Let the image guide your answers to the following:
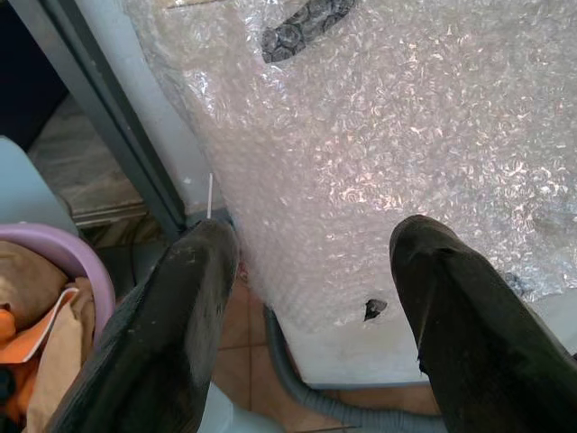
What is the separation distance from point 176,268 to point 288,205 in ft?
0.676

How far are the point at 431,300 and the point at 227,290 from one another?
5.0cm

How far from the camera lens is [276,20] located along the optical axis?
18.6cm

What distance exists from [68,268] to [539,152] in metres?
0.429

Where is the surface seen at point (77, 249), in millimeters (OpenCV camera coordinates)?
(-211, 35, 358)

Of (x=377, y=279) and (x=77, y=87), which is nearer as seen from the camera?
(x=377, y=279)

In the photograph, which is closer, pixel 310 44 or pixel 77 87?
pixel 310 44

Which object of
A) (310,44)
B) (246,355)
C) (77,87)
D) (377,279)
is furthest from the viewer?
(246,355)

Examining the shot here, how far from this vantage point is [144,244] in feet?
3.579

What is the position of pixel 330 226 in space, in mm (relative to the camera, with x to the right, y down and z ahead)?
(30, 10, 280)

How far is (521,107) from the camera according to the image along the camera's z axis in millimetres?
208

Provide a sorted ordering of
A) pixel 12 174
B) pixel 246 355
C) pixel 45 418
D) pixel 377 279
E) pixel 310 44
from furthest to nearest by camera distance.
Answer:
pixel 246 355, pixel 12 174, pixel 377 279, pixel 45 418, pixel 310 44

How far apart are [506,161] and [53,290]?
0.408 metres

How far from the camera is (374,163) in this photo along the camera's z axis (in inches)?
9.38

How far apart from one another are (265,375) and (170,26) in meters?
0.818

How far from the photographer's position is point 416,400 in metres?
0.773

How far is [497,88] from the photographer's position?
20.2cm

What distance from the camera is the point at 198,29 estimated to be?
0.193 metres

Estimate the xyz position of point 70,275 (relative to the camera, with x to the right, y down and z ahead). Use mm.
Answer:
(-235, 65, 388)

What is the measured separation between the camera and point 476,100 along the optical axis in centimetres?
20.7

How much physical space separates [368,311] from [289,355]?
583mm

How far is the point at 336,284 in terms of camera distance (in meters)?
0.327

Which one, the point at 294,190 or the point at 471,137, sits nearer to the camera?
the point at 471,137
